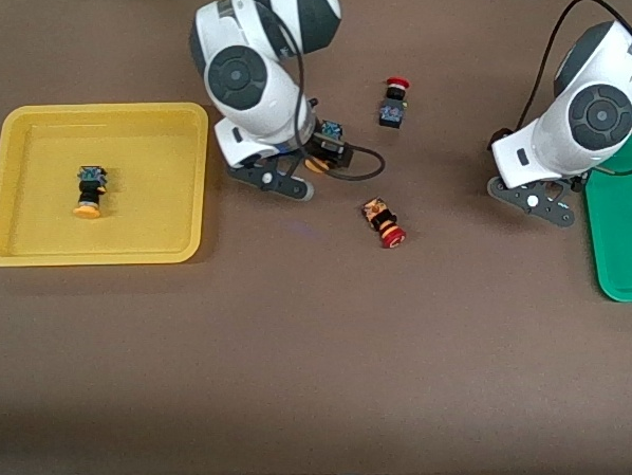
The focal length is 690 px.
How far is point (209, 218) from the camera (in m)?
1.082
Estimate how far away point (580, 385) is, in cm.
100.5
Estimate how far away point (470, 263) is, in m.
1.063
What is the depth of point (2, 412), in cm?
99.5
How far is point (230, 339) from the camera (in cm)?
102.7
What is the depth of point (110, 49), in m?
1.186
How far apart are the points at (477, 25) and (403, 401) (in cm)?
63.3
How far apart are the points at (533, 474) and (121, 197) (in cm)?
74.6
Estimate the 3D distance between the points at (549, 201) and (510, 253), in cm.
20.0
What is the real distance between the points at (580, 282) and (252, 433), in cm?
53.5
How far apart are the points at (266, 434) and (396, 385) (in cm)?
19.8
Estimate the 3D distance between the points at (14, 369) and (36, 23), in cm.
58.6
